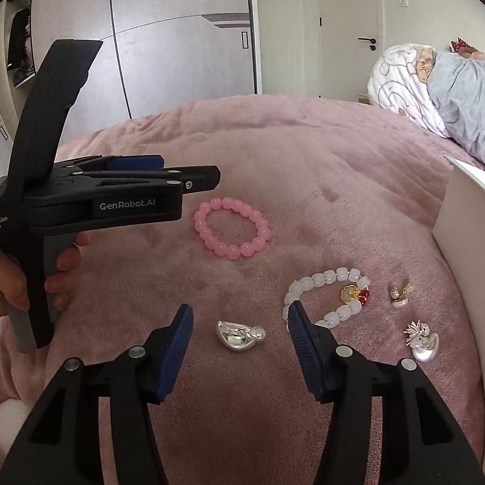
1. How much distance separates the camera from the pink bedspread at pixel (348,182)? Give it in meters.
0.260
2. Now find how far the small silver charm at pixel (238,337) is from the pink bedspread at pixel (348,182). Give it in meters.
0.233
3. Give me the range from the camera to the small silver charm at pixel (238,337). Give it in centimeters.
13.2
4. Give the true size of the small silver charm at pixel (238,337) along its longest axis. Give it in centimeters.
2.7
